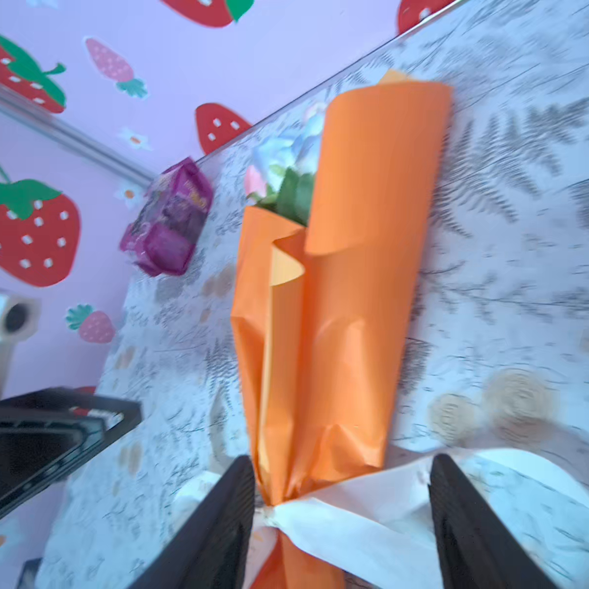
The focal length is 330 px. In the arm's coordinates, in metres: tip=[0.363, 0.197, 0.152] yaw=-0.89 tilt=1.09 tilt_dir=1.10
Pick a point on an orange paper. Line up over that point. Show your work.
Orange paper: at (326, 281)
Spot straight below the gripper: (484, 470)
Error right in the image ≈ -0.056 m
Error up in the image ≈ 0.102 m
Image right, in the arm's axes = (cos(yaw), sin(yaw)) = (cos(-0.89), sin(-0.89)) = (0.629, -0.777)
Image up, in the arm's axes = (-sin(yaw), cos(yaw)) = (0.777, 0.629)
Move = error right × image right + error up × image up = -0.056 × (0.629, -0.777) + 0.102 × (0.777, 0.629) = (0.044, 0.108) m
New position = tip + move = (0.363, 0.197) + (0.044, 0.108) = (0.407, 0.305) m
Length of the move = √(0.044² + 0.108²) = 0.117 m
Lined up to begin with (within 0.02 m)? 0.117 ≥ 0.02, so no
